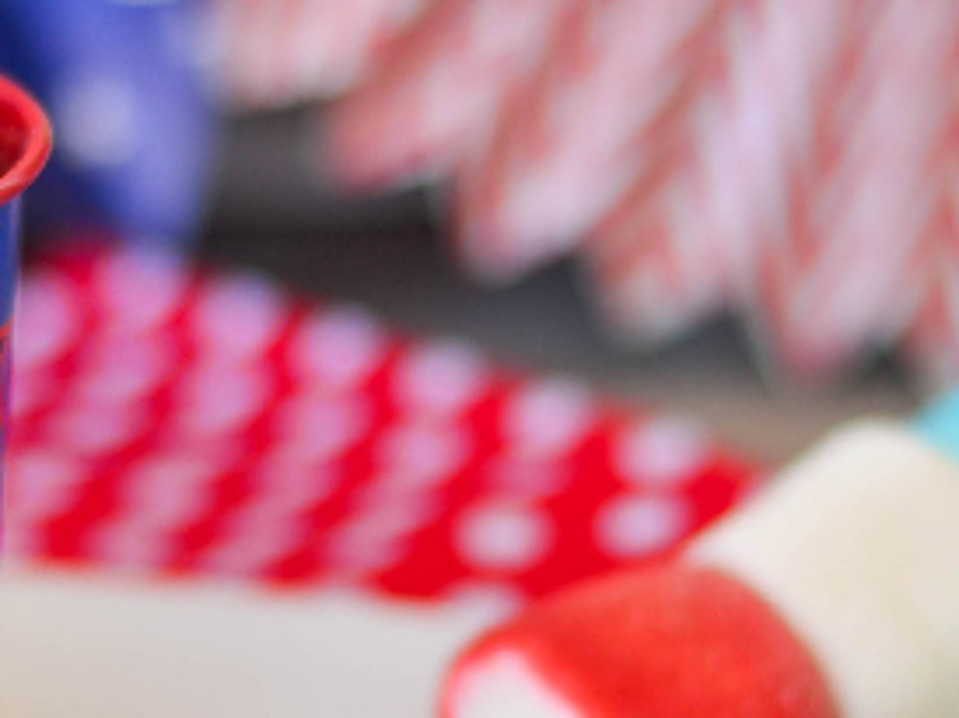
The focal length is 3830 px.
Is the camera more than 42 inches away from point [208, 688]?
No.
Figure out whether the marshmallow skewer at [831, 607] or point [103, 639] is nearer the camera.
The marshmallow skewer at [831, 607].
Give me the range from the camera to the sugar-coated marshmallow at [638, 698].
~14.2 inches.
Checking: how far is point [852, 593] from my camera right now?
~14.7 inches.
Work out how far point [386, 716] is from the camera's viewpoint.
~16.7 inches.
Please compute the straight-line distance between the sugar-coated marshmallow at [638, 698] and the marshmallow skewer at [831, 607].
~0.9 inches.
